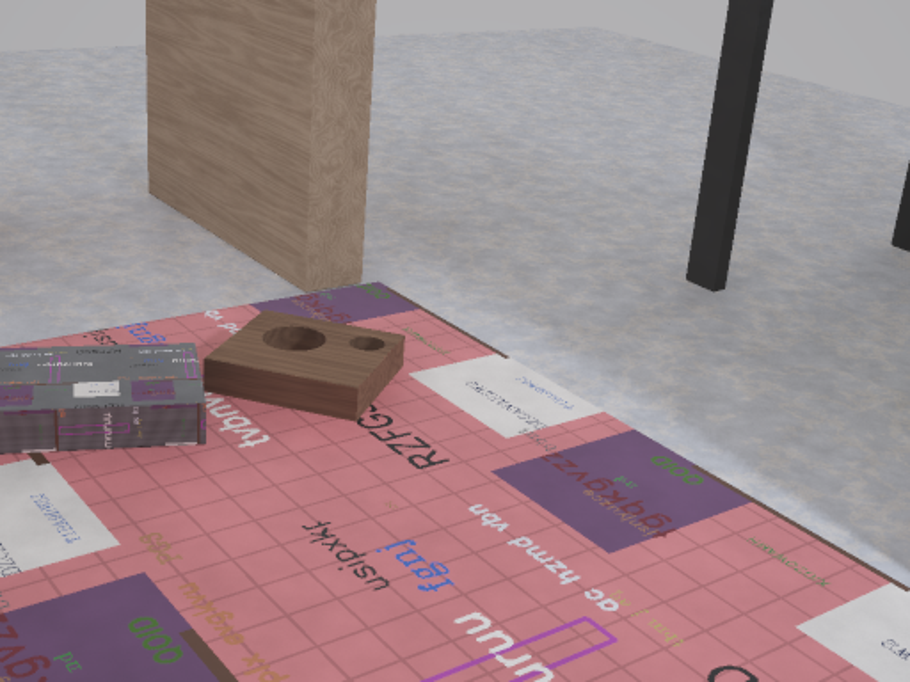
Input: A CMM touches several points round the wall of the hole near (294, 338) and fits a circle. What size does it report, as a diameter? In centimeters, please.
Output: 5.0 centimetres
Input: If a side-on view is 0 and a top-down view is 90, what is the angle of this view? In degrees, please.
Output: 23 deg
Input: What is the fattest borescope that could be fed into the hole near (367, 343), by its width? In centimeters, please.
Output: 2.8 centimetres
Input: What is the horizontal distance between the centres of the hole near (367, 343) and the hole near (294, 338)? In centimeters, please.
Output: 5.7 centimetres
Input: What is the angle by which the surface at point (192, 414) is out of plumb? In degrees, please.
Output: 0 deg
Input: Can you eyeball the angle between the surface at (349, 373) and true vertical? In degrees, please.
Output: 90 deg
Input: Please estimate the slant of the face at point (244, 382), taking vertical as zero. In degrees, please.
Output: 0 deg
